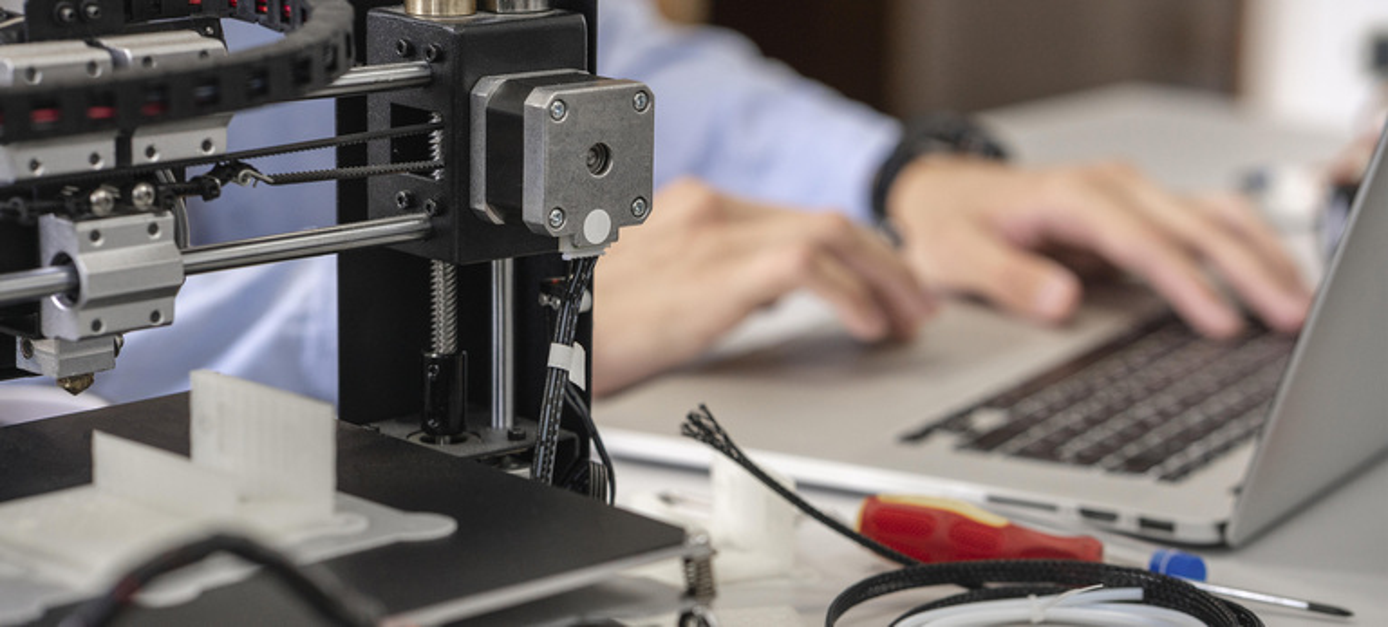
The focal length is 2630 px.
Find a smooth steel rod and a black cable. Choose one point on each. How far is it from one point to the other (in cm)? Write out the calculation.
Smooth steel rod: at (304, 244), depth ≈ 72.9 cm
Black cable: at (729, 449), depth ≈ 82.6 cm
Gap across the image ≈ 13.4 cm
Depth gap = 82.6 - 72.9 = 9.7 cm
Straight-line distance = sqrt(gap across the image^2 + depth gap^2) = sqrt(13.4^2 + 9.7^2) = 16.5 cm
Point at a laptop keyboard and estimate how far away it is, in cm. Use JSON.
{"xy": [1134, 403], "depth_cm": 105.5}
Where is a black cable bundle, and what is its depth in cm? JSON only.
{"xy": [559, 373], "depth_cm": 78.2}
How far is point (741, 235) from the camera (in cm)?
118.4
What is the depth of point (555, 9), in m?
0.779
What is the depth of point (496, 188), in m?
0.752
